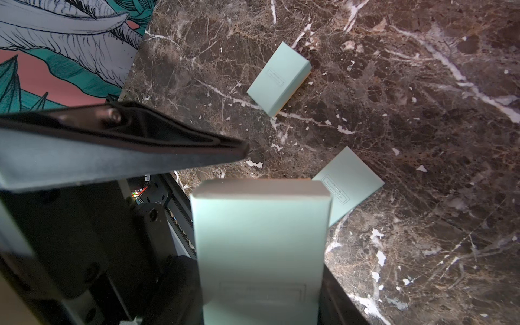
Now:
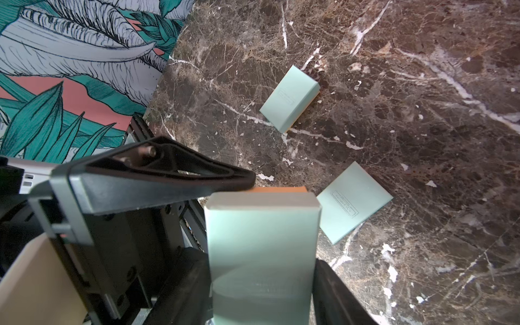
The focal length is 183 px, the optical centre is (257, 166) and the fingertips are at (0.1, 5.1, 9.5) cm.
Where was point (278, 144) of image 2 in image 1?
[266, 129]
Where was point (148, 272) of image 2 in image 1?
[124, 277]
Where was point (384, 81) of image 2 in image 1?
[378, 62]
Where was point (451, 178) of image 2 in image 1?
[441, 162]
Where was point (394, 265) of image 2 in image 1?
[383, 249]
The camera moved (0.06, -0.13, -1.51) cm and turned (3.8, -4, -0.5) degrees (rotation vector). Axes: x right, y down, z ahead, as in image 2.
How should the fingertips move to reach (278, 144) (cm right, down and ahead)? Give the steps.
In image 1: (266, 129)
Lens distortion: small
With the camera's turn undone = (266, 129) rotated by (-3.8, 4, 0.5) degrees = (279, 141)
Shift in y = 141 - 144 = -3 px, too small to triangulate
Depth ≈ 30.0 cm
Right of the camera ≈ 3.5 cm
Down from the camera ≈ -3.4 cm
From the fingertips = (right, down, depth) - fingertips = (3.5, -3.4, 30.0) - (0.1, 5.1, 9.5) = (3.4, -8.5, 20.5) cm
Between the fingers? no
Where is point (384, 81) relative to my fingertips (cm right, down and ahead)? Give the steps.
In image 1: (378, 62)
Lens distortion: small
With the camera's turn undone = (378, 62) rotated by (-3.8, 4, 0.5) degrees = (393, 74)
Shift in x = 393 - 384 = 9 px, too small to triangulate
Depth ≈ 22.9 cm
Right of the camera ≈ 16.0 cm
Down from the camera ≈ -10.0 cm
From the fingertips = (right, down, depth) - fingertips = (16.0, -10.0, 22.9) - (0.1, 5.1, 9.5) = (15.9, -15.1, 13.4) cm
Between the fingers? no
